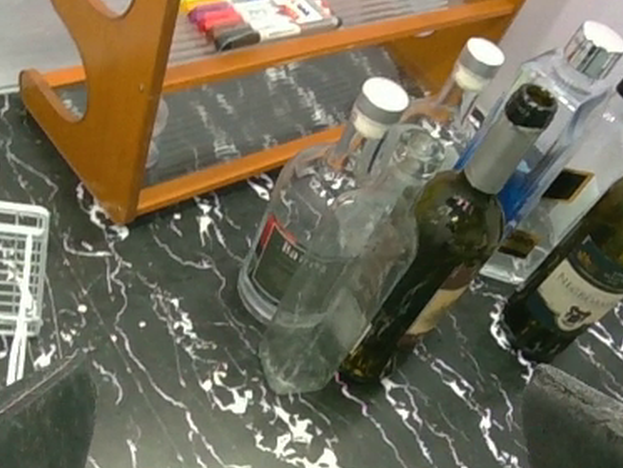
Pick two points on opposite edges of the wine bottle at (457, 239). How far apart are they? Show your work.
Real size ~ 5.7 cm
Edges: (413, 219), (488, 253)
Size in pixels = sqrt((488 - 413)**2 + (253 - 219)**2) = 82 px
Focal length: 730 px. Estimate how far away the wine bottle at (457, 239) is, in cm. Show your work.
Distance = focal length * real size / size in pixels = 730 * 5.7 / 82 = 50.7 cm
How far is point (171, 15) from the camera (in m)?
0.478
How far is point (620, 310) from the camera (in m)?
0.802
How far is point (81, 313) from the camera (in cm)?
57.7
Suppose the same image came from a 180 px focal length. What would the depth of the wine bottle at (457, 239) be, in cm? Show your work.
Distance = focal length * real size / size in pixels = 180 * 5.7 / 82 = 12.5 cm
